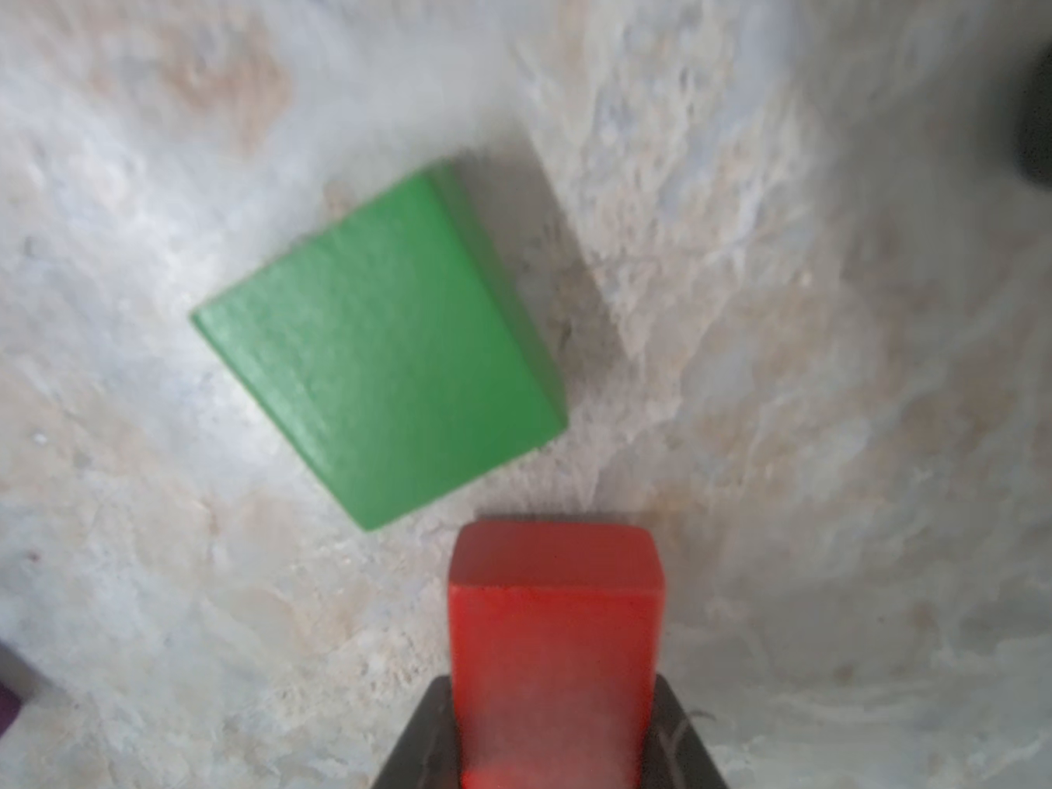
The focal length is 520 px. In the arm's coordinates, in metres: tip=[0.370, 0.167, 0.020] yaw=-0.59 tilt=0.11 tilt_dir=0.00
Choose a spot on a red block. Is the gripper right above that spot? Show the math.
Red block: pixel (552, 590)
Spot straight below the gripper: (549, 692)
Error right in the picture ≈ -0.001 m
Error up in the picture ≈ 0.033 m
Picture right, in the arm's axes = (cos(yaw), sin(yaw)) = (cos(-0.59), sin(-0.59)) = (0.831, -0.556)
Picture up, in the arm's axes = (-sin(yaw), cos(yaw)) = (0.556, 0.831)
Move = error right · picture right + error up · picture up = -0.001 · (0.831, -0.556) + 0.033 · (0.556, 0.831) = (0.018, 0.028) m
New position = tip + move = (0.370, 0.167) + (0.018, 0.028) = (0.388, 0.195) m
Distance to move = √(0.018² + 0.028²) = 0.033 m
Lined up (within 0.02 m)? 0.033 ≥ 0.02, so no
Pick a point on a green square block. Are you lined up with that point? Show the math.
Green square block: pixel (376, 338)
Spot straight below the gripper: (549, 692)
Error right in the picture ≈ -0.021 m
Error up in the picture ≈ 0.067 m
Picture right, in the arm's axes = (cos(yaw), sin(yaw)) = (cos(-0.59), sin(-0.59)) = (0.831, -0.556)
Picture up, in the arm's axes = (-sin(yaw), cos(yaw)) = (0.556, 0.831)
Move = error right · picture right + error up · picture up = -0.021 · (0.831, -0.556) + 0.067 · (0.556, 0.831) = (0.020, 0.067) m
New position = tip + move = (0.370, 0.167) + (0.020, 0.067) = (0.390, 0.234) m
Distance to move = √(0.020² + 0.067²) = 0.070 m
Lined up (within 0.02 m)? 0.070 ≥ 0.02, so no
